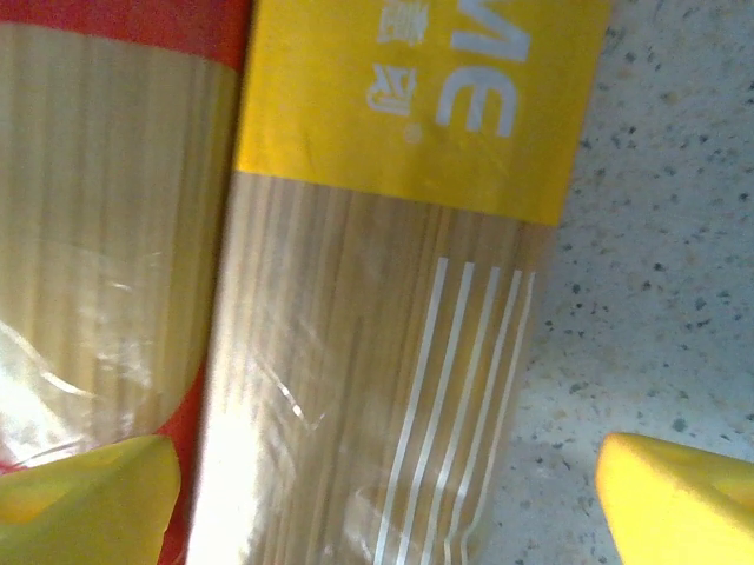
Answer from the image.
Tell me how far the end effector's fingertips are from the yellow pack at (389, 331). Measure in centimeters. Leave out the unit.
2.6

